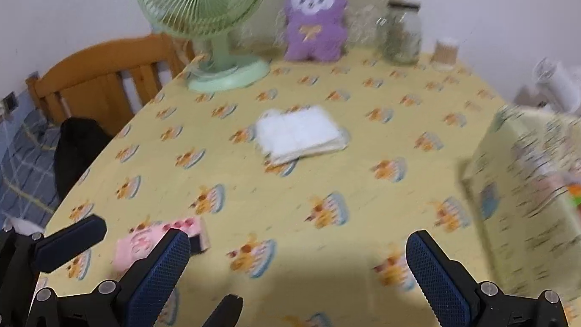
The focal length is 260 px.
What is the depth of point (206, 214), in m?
0.237
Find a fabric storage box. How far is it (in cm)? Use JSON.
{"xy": [512, 218], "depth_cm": 14.2}
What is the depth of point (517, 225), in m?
0.134
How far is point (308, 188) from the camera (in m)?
0.257
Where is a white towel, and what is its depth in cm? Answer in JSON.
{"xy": [307, 132], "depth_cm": 29.2}
